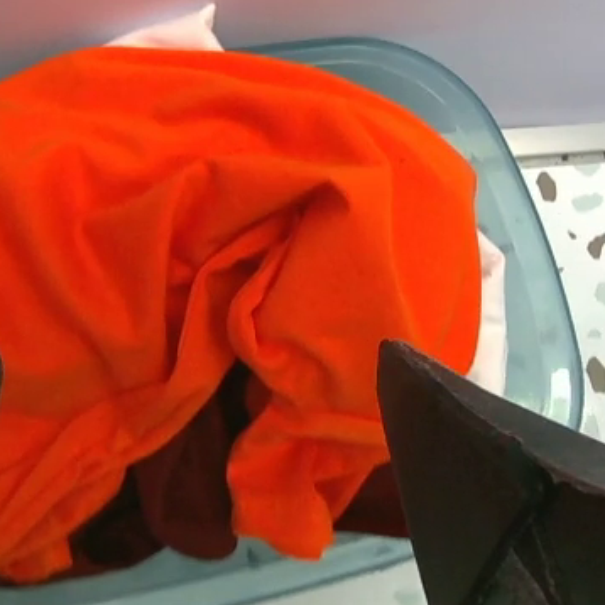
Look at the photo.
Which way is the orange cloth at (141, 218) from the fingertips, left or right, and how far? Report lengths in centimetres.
2.0 to the left
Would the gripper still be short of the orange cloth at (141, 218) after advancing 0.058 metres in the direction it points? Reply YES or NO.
YES
